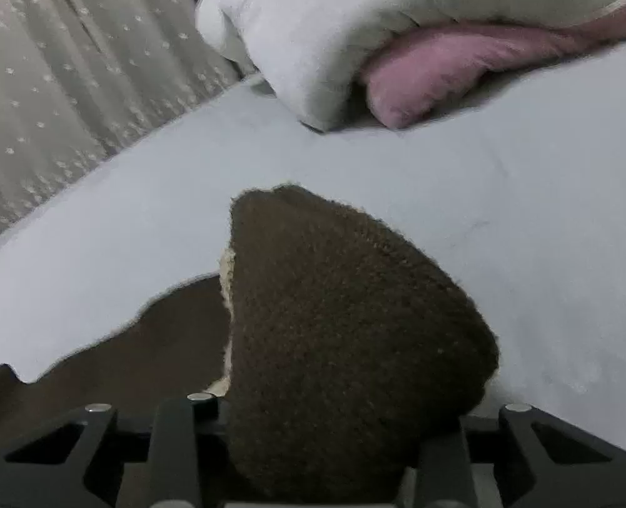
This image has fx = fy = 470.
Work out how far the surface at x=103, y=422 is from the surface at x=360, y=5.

Looks like 466 millimeters.

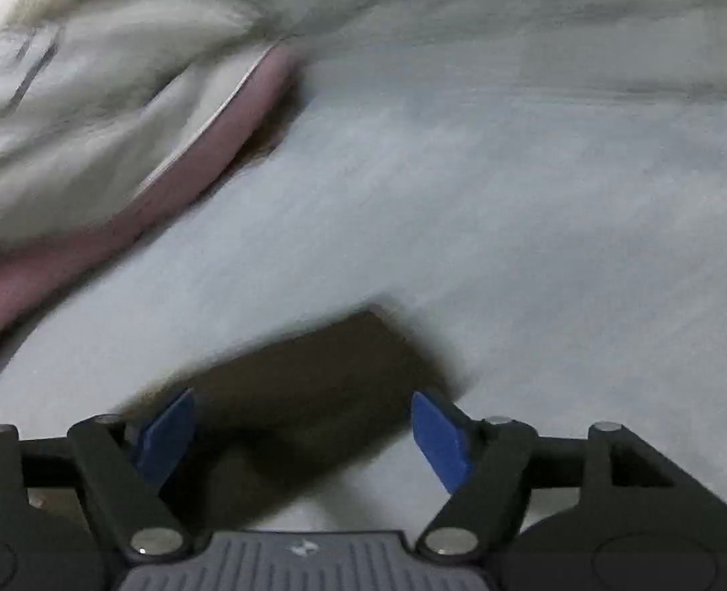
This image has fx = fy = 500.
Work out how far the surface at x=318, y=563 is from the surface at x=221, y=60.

Looks like 477 millimeters.

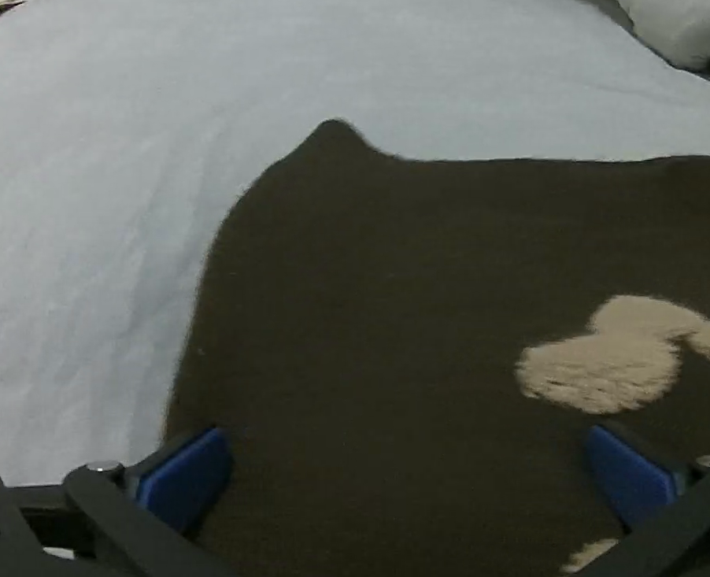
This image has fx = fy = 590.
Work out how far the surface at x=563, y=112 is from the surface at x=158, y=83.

Looks like 337 millimeters.

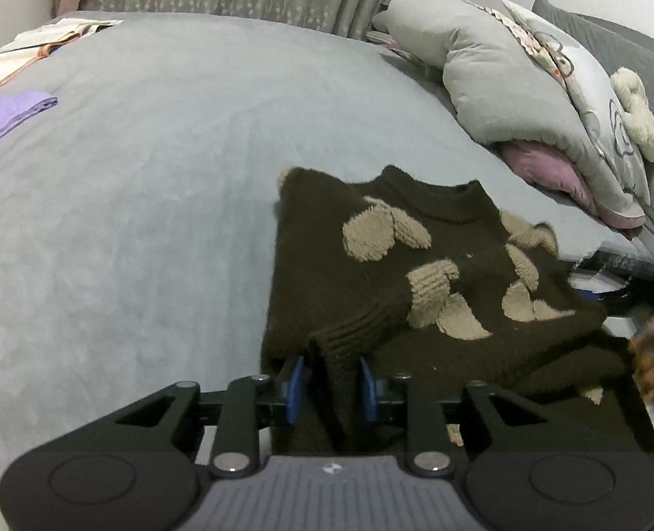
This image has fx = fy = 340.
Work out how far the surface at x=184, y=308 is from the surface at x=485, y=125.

Looks like 662 millimeters.

